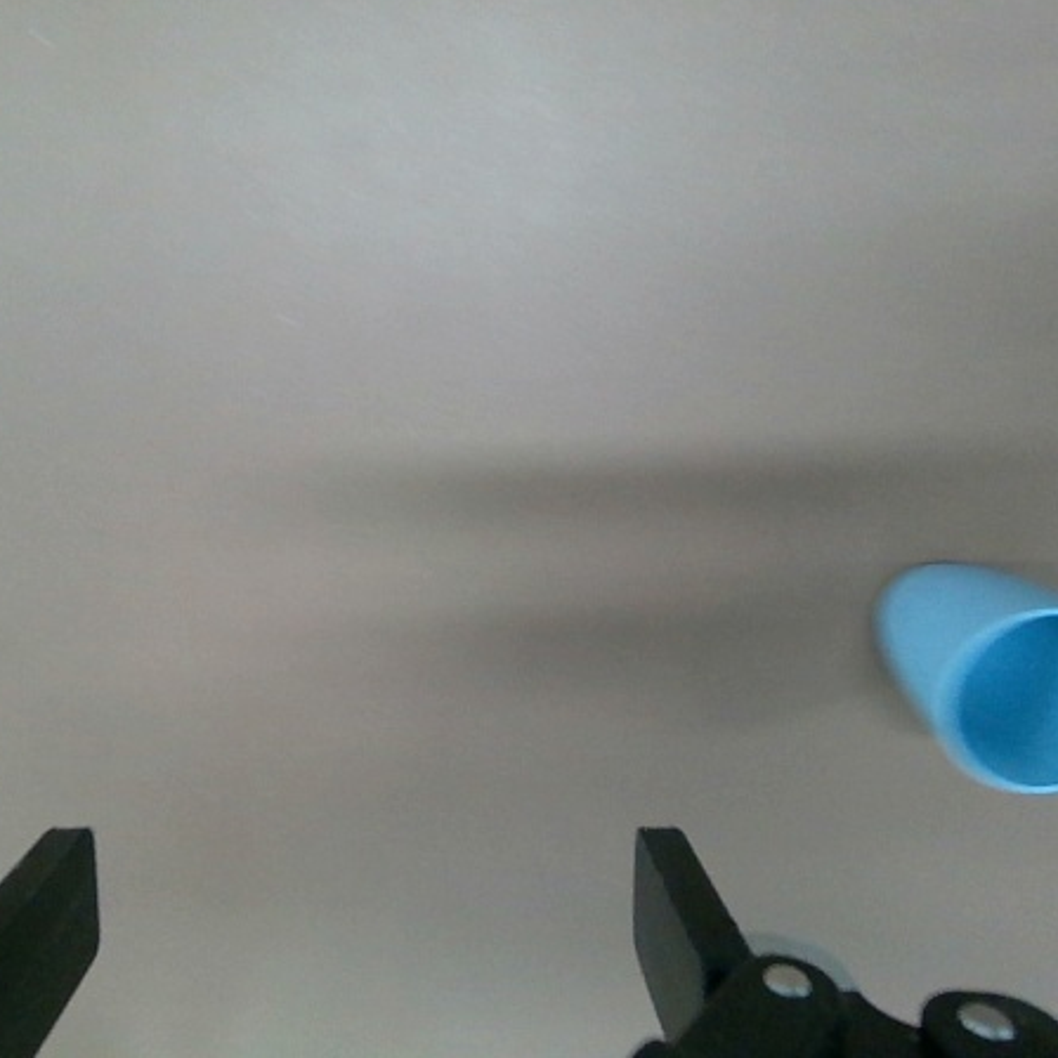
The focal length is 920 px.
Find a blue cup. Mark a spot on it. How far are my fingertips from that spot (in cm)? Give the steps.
Where the fingertips would meet: pixel (367, 847), depth ≈ 16.4 cm
Blue cup: pixel (1040, 693), depth ≈ 40.7 cm
Ahead = object depth - fingertip depth = 40.7 - 16.4 = 24.3 cm
Right of the fingertips ≈ 28.6 cm
Down from the fingertips ≈ 2.4 cm
Distance = √(ahead² + right² + down²) = √(24.3² + 28.6² + 2.4²) = 37.6 cm
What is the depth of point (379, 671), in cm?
49.4
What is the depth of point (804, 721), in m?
0.477
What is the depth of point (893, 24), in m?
0.396
